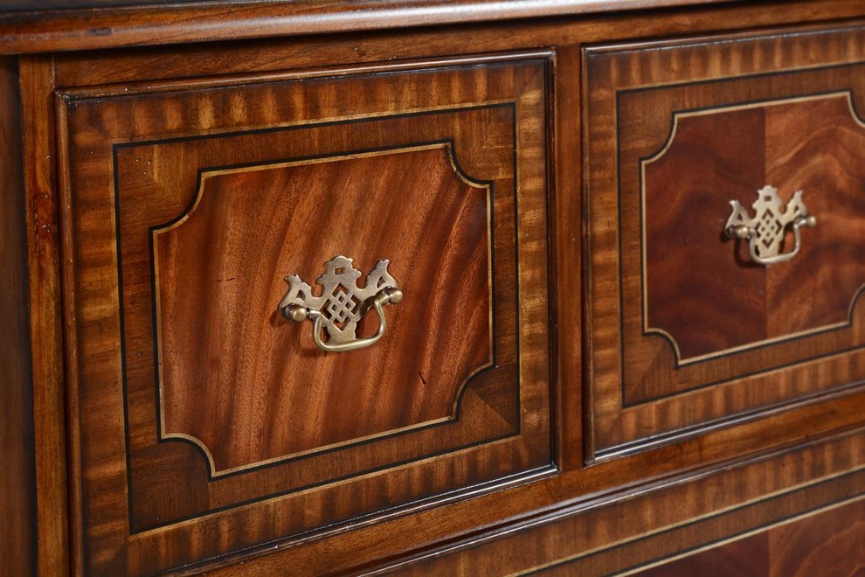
The width across the ornate brass hardware @ [341, 303] works out to nine centimetres.
